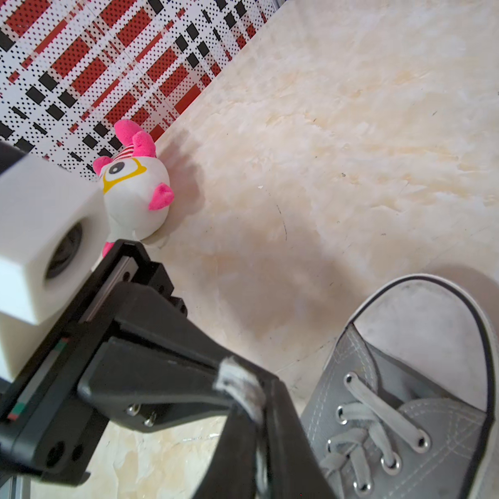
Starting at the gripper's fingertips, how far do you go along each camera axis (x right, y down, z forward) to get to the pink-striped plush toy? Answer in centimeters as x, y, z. (-15.6, -13.0, 25.7)
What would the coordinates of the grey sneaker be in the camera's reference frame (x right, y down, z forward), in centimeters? (7.0, 7.8, 13.4)
